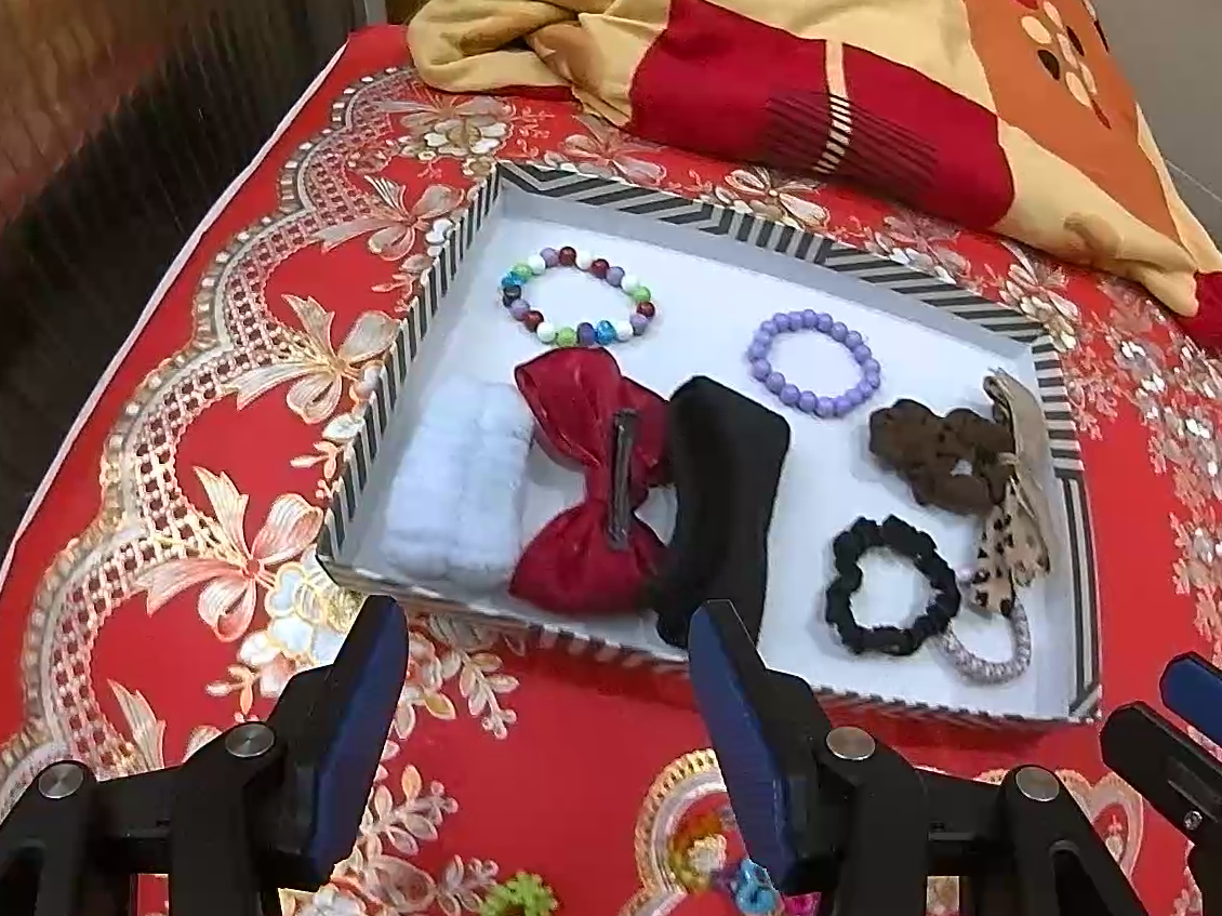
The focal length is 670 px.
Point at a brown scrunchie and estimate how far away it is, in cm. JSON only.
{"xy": [911, 440], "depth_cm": 27.1}
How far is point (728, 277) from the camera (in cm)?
33.9
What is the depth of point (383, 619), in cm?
11.2
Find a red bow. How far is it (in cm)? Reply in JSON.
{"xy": [574, 387], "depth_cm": 26.0}
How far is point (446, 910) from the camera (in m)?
0.196
